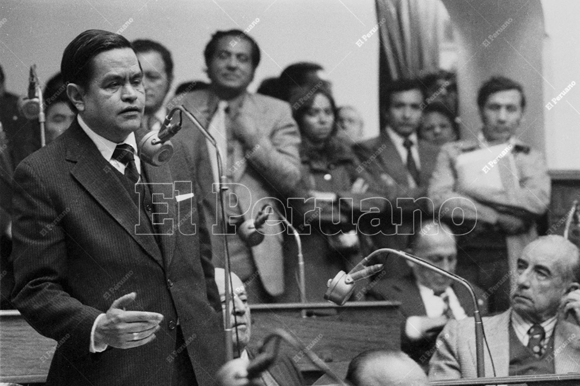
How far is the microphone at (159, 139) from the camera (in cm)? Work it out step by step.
Edge pixels: (139, 156), (182, 116)
Actual span across the view ≈ 15.2 cm
Span in pixels = √((182 - 139)² + (156 - 116)²) = 59 px
Focal length ≈ 1780 px
Distance = focal length · actual span / span in pixels = 1780 · 15.2 / 59 = 458.6 cm
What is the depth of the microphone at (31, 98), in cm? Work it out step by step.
Edge pixels: (30, 66), (32, 120)
Actual span across the view ≈ 25.8 cm
Span in pixels = √((32 - 30)² + (120 - 66)²) = 54 px
Distance = focal length · actual span / span in pixels = 1780 · 25.8 / 54 = 850.4 cm
